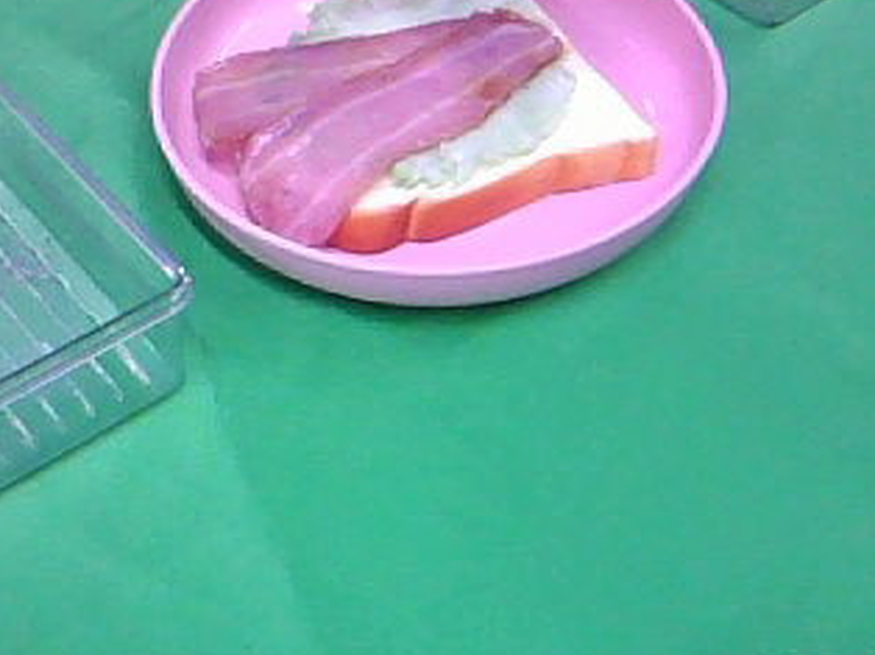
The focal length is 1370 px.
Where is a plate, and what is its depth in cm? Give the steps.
Position in the image: (636, 26)
Edge pixels: (151, 105), (725, 105)
Span in pixels = 725 - 151 = 574 px
True span ~ 20.8 cm
Depth = focal length * true span / span in pixels = 1370 * 20.8 / 574 = 49.6 cm
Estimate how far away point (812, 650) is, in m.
0.40
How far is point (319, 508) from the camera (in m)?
0.43
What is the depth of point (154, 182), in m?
0.52
